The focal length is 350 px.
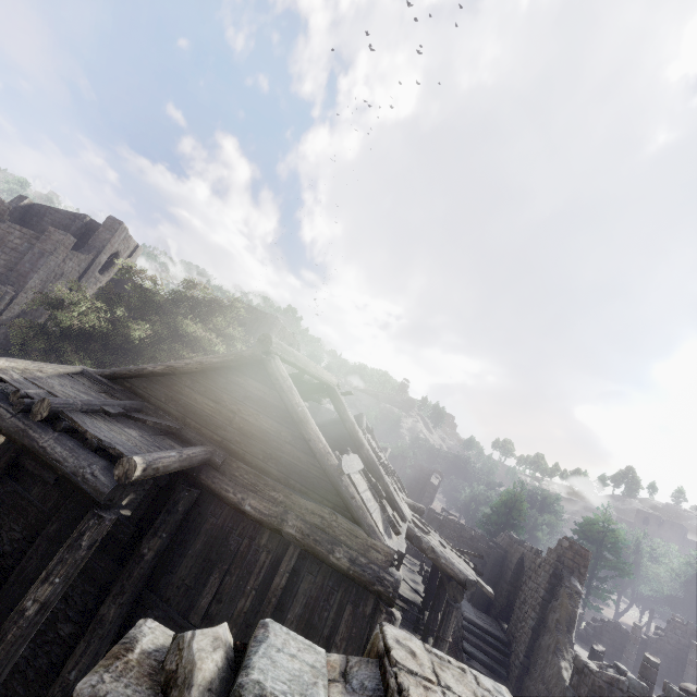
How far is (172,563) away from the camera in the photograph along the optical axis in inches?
281

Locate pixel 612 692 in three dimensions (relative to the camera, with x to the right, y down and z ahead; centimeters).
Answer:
(812, 1056, 1071)

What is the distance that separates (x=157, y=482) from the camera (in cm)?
771

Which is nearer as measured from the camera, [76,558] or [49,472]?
[76,558]

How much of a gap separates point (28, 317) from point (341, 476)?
32.5 metres

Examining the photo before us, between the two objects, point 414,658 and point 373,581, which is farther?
point 373,581

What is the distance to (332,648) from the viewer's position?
20.5 ft

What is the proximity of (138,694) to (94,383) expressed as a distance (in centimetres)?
854

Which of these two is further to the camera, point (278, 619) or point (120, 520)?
point (120, 520)

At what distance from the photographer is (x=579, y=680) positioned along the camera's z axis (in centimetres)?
1145

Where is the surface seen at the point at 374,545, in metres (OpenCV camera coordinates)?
(0.50, 3.87, 6.86)

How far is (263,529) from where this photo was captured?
23.5 ft

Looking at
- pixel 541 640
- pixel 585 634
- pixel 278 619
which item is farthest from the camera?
pixel 585 634

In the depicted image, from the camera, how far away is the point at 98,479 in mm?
5727

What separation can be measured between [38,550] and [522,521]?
36.8 meters

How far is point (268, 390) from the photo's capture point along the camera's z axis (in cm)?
817

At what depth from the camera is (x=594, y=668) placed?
36.7ft

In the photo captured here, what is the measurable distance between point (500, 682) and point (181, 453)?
18.9m

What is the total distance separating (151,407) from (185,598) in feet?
13.8

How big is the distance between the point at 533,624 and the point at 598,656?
363cm

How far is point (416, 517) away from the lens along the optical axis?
13719 millimetres

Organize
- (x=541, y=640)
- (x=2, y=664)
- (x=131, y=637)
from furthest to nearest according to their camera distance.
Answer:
(x=541, y=640) > (x=2, y=664) > (x=131, y=637)

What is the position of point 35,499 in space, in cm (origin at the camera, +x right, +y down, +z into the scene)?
(-714, 344, 795)
